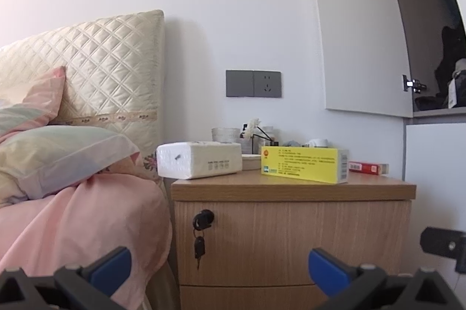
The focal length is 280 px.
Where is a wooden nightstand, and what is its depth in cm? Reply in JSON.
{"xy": [292, 236], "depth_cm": 40.0}
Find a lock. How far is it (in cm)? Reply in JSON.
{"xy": [203, 221], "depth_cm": 38.1}
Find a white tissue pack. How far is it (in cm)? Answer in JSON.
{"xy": [199, 160], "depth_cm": 43.2}
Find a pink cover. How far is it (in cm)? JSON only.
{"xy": [39, 236], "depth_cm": 22.3}
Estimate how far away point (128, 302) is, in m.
0.319
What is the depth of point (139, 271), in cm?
40.9
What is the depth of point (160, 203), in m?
0.599
